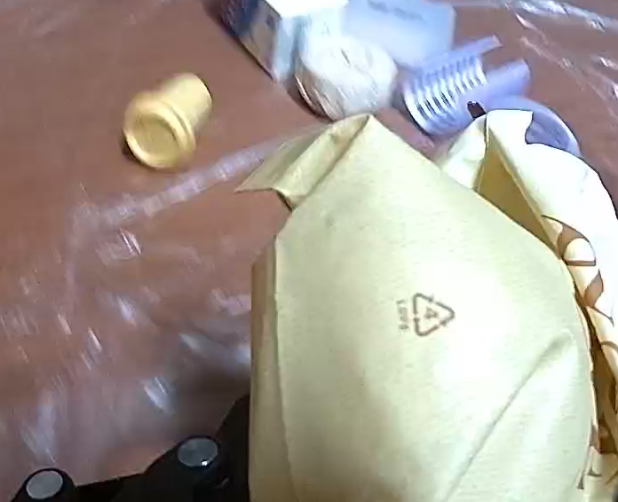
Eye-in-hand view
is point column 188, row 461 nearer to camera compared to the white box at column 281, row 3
Yes.
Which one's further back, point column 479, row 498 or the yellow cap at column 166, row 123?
The yellow cap at column 166, row 123.
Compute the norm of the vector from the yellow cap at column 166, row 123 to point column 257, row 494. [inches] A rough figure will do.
Around 8 inches.
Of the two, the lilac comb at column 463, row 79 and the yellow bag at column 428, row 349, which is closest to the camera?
The yellow bag.
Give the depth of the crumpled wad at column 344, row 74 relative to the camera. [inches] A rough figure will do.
Around 11 inches.
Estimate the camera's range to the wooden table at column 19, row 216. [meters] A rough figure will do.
Around 0.24 meters.
